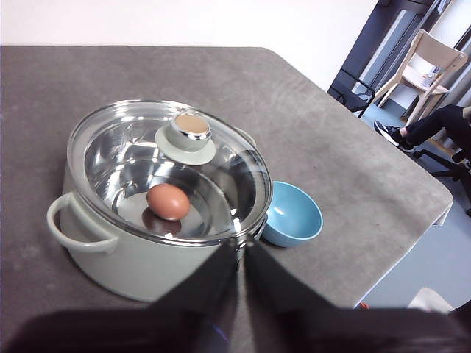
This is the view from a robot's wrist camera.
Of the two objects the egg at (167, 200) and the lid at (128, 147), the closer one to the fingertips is the egg.
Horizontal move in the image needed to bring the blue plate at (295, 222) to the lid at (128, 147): left.
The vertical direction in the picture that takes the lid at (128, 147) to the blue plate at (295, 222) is down.
